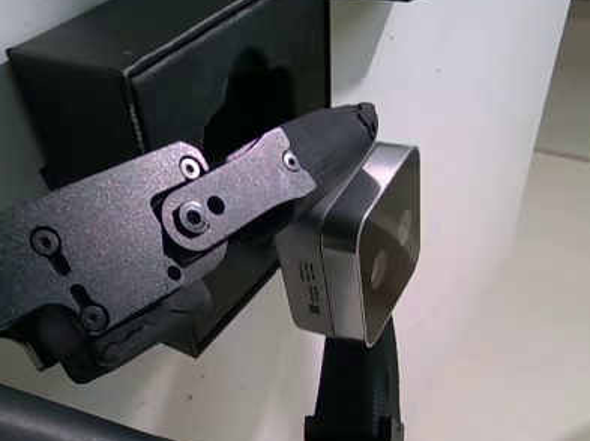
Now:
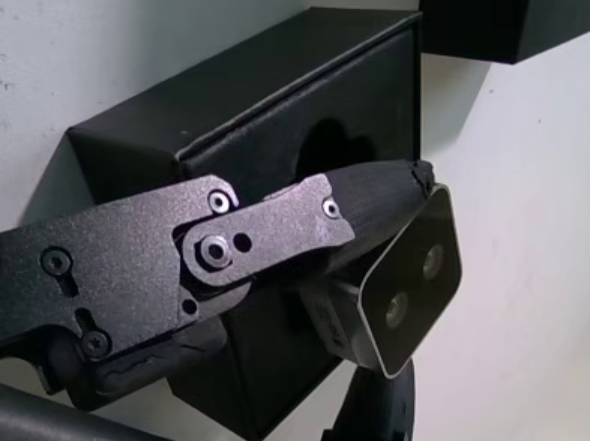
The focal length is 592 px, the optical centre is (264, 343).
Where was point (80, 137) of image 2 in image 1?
[20, 57]
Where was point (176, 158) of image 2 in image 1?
[124, 75]
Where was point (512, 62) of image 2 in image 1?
out of view
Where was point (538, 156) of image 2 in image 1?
[433, 100]
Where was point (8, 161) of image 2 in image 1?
out of view
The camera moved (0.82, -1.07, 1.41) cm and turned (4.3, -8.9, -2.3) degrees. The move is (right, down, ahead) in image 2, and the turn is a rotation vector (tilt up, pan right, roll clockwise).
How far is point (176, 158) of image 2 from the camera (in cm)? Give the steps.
Match in image 1: (124, 75)
Lens distortion: small
With the camera's turn undone = (124, 75) rotated by (-4.3, 8.9, 2.3) degrees = (230, 129)
Disparity in x = 230 - 176 = 54 px
Pixels from centre = 230 - 264 = -34 px
Depth = (focal length * move right - pixels from centre * move ahead) / disparity = (592 * 0.82 - (-34) * 1.41) / 54 = (485.44 - (-47.94)) / 54 = 533.38 / 54 = 9.9 cm
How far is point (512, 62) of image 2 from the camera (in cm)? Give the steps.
Match in image 1: out of view, so can't triangulate
Estimated depth ~ 19.9 cm
